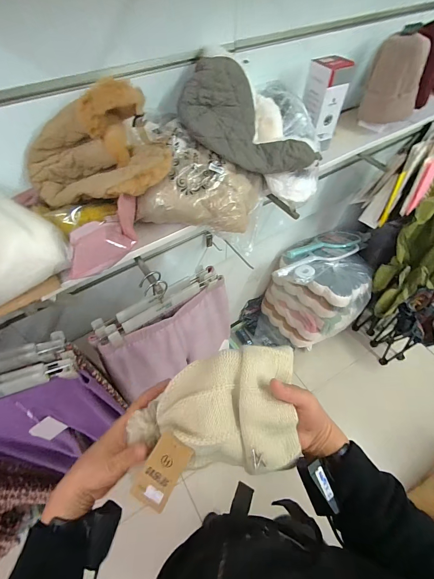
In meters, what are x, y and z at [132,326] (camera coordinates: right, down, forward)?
(-0.190, 0.084, 0.644)

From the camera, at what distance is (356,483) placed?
38.7 cm

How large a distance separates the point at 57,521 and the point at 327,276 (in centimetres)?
134.5

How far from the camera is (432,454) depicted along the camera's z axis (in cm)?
152.1

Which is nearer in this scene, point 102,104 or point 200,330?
point 102,104

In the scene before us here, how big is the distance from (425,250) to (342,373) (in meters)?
0.84

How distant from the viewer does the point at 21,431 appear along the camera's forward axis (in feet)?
2.21

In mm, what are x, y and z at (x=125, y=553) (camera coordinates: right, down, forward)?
(-153, 441, 480)

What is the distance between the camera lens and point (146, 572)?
481mm

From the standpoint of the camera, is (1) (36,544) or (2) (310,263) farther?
(2) (310,263)

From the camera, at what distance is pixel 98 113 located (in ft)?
1.60

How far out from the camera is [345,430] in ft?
5.67

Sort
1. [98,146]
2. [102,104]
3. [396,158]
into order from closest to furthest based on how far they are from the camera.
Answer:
[102,104]
[98,146]
[396,158]

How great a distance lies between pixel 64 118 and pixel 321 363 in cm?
175.6

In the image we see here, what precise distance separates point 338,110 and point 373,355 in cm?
145.1

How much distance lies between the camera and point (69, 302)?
0.90m

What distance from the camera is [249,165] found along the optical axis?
25.54 inches

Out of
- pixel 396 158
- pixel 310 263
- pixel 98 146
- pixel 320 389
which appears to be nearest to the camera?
pixel 98 146

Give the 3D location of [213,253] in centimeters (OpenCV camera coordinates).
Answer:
(-1.6, -14.9, 117.8)

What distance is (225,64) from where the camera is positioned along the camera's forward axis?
1.948 feet

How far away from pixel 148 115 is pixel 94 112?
17.4cm

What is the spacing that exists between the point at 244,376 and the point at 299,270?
1116 millimetres

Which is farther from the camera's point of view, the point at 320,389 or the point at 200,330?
the point at 320,389
